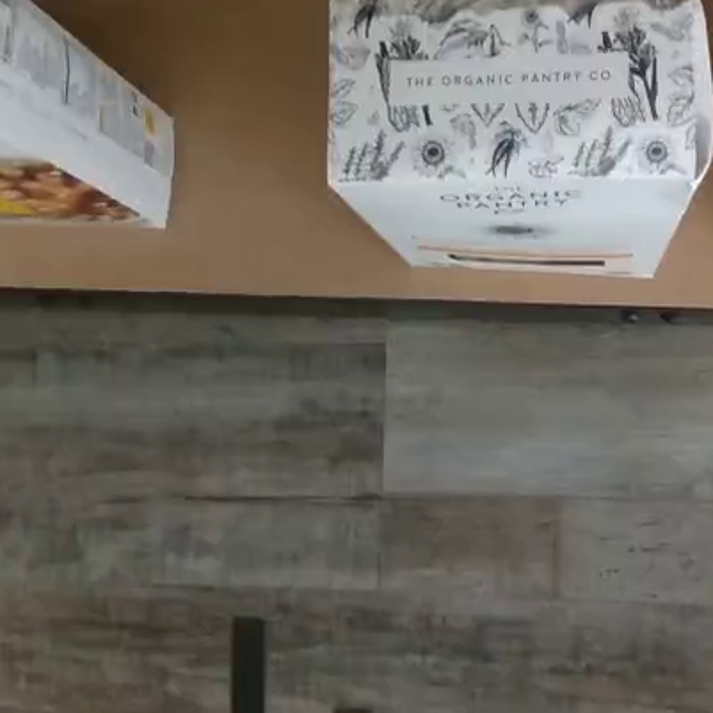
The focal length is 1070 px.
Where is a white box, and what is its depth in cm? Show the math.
Location: (511, 134)
Edge pixels: (330, 132), (712, 137)
Apparent size = sqrt((712 - 330)^2 + (137 - 132)^2) = 382 px
Actual size ≈ 12.2 cm
Distance = focal length * actual size / apparent size = 1070 * 12.2 / 382 = 34.2 cm
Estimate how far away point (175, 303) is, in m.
0.614
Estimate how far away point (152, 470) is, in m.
0.603
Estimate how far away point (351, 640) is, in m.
0.579
